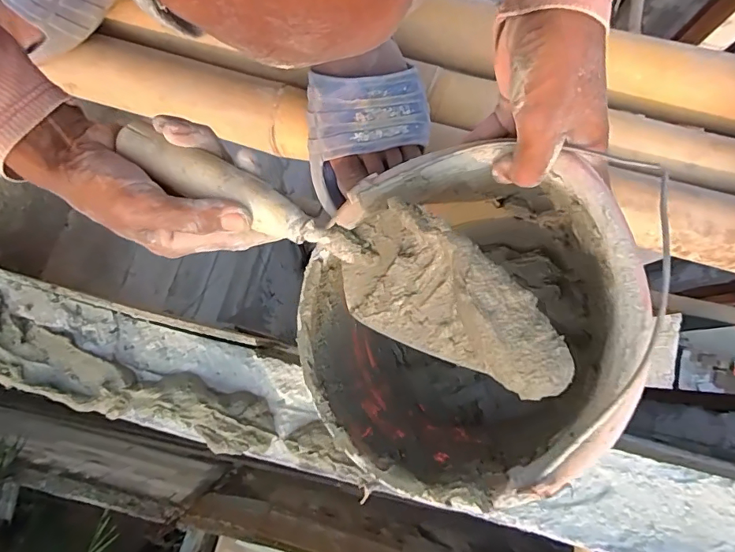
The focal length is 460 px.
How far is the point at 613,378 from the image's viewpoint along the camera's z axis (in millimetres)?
267

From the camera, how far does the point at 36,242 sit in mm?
575

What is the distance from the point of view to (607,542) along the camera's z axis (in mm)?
445

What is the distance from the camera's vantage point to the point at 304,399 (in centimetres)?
46.9

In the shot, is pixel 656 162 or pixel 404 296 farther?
pixel 656 162

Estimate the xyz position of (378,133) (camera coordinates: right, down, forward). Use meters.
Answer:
(0.010, -0.129, 0.411)

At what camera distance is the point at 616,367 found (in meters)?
0.266

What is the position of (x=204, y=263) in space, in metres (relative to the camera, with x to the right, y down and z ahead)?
(-0.407, -0.031, 1.136)

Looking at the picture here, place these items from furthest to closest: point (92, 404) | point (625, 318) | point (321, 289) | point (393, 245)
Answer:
point (92, 404) → point (321, 289) → point (393, 245) → point (625, 318)

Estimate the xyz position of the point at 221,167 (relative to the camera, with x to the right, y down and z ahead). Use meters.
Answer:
(-0.094, -0.070, 0.290)

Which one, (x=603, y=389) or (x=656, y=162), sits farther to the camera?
(x=656, y=162)

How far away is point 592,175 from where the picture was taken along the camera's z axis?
0.914 feet

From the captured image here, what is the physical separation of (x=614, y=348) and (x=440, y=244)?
115mm

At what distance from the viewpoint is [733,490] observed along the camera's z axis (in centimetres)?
45.2

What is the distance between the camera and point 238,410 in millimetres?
447

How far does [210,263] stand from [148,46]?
74.9 cm

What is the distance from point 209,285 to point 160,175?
0.970 m

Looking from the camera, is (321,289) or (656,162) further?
(656,162)

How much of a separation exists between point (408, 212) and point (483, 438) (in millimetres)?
198

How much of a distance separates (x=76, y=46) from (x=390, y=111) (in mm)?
332

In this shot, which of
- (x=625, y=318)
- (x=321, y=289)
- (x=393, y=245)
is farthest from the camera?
(x=321, y=289)

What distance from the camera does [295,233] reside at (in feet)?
0.953

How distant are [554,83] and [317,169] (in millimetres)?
234
